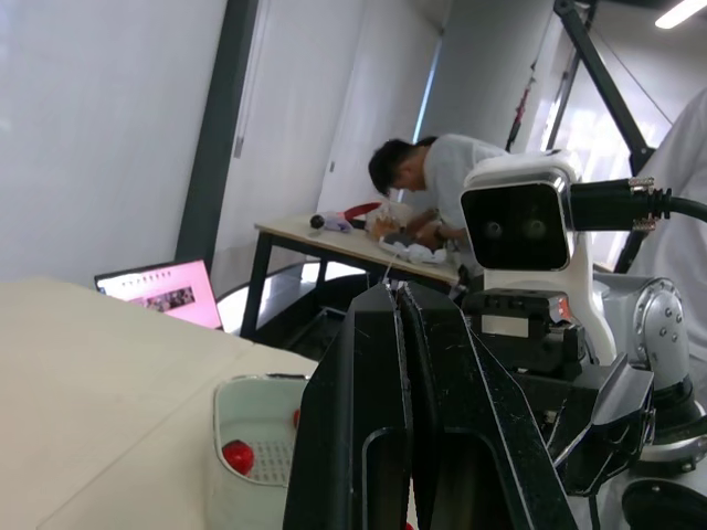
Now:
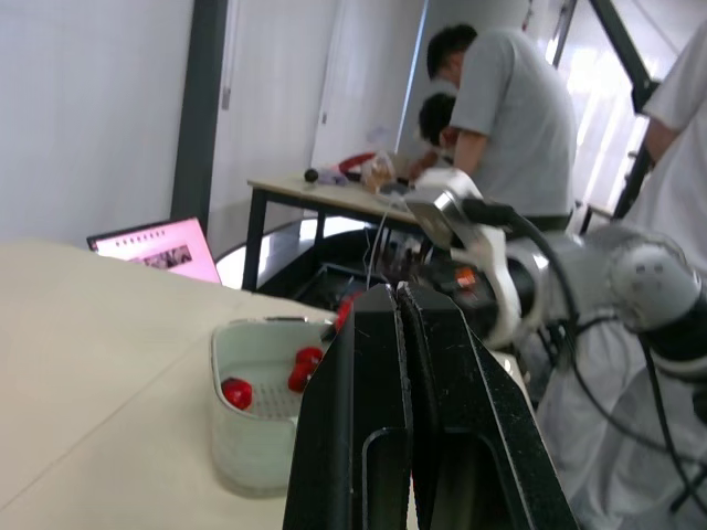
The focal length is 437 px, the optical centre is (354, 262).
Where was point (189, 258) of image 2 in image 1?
[192, 300]
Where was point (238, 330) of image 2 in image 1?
[240, 386]
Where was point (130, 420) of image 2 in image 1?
[126, 475]
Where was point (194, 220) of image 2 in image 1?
[200, 262]
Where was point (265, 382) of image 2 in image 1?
[263, 440]
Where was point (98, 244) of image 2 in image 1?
[105, 283]
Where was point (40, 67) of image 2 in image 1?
[66, 114]
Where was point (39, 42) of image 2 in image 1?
[68, 91]
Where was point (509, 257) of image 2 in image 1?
moved
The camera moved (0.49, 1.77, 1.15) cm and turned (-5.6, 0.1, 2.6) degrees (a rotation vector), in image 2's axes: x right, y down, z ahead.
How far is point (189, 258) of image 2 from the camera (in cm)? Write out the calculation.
Match in image 1: (192, 300)
Lens distortion: small
With the camera's turn undone = (192, 300) rotated by (5.6, -0.1, -2.6) degrees = (193, 265)
Shift in y = 265 - 258 = 7 px, too small to triangulate
Depth by eye ≈ 101.7 cm
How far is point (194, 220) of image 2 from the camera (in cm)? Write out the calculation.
Match in image 1: (200, 262)
Lens distortion: small
With the camera's turn undone = (200, 262) rotated by (5.6, -0.1, -2.6) degrees = (198, 226)
Shift in y = 226 - 220 = 6 px, too small to triangulate
Depth by eye ≈ 107.5 cm
